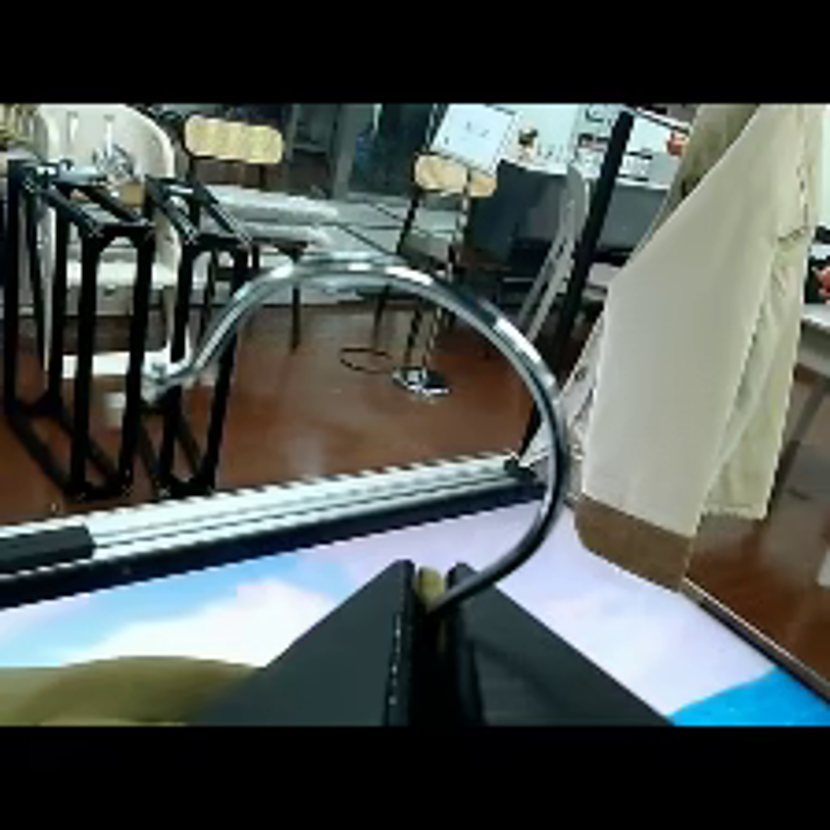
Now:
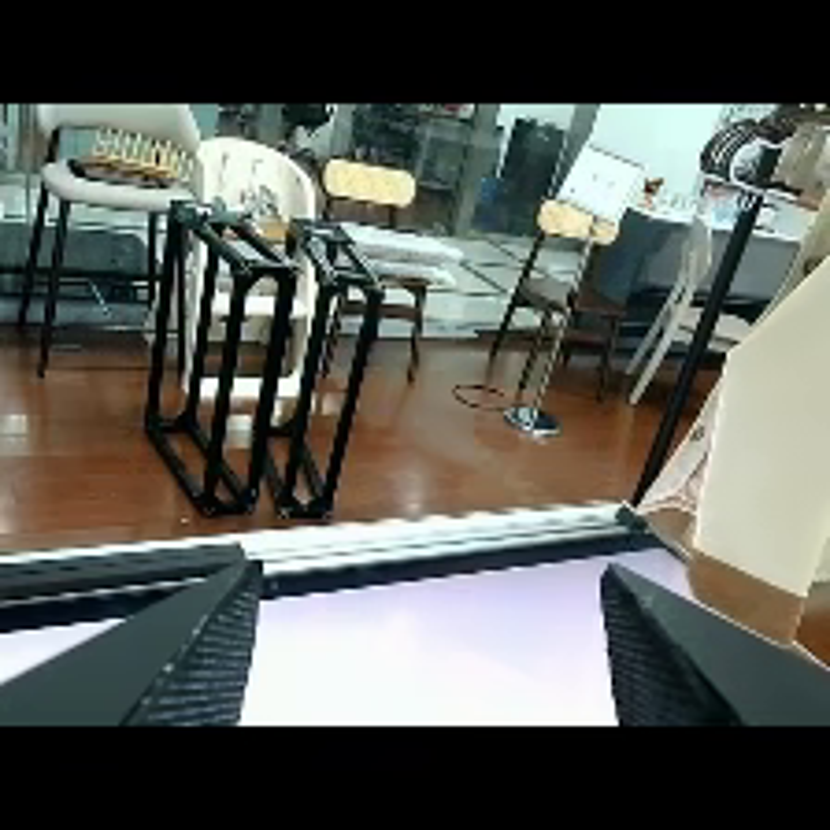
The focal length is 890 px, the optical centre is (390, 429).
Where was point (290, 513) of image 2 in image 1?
[170, 492]
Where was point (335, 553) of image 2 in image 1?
[198, 528]
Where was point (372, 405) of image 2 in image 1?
[255, 376]
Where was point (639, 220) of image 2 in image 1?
[515, 172]
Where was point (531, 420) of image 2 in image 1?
[421, 381]
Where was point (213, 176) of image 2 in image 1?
[59, 136]
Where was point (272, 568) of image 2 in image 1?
[126, 550]
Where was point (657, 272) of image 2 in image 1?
[537, 225]
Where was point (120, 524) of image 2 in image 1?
out of view
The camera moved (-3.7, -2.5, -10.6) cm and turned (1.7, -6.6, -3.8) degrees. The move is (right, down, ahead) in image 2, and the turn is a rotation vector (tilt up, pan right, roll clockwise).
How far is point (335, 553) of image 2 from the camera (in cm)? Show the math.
Match in image 1: (198, 528)
Lens distortion: small
Corrected for the turn = (198, 528) rotated by (-1.7, 6.6, 3.8) degrees = (296, 543)
Shift in x = 296 − 335 = -39 px
Pixels from centre = 296 − 390 = -94 px
Depth = (focal length × move right − pixels from centre × move ahead) ÷ shift = (890 × (-3.7) − (-94) × (-10.6)) ÷ (-39) = (-3293 − 996.4) ÷ (-39) = -4289.4 ÷ (-39) = 110.0 cm
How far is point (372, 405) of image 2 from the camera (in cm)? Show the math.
Match in image 1: (255, 376)
Lens distortion: small
Corrected for the turn = (255, 376) rotated by (-1.7, 6.6, 3.8) degrees = (361, 398)
Shift in x = 361 − 372 = -11 px
Pixels from centre = 361 − 390 = -29 px
Depth = (focal length × move right − pixels from centre × move ahead) ÷ shift = (890 × (-3.7) − (-29) × (-10.6)) ÷ (-11) = (-3293 − 307.4) ÷ (-11) = -3600.4 ÷ (-11) = 327.3 cm
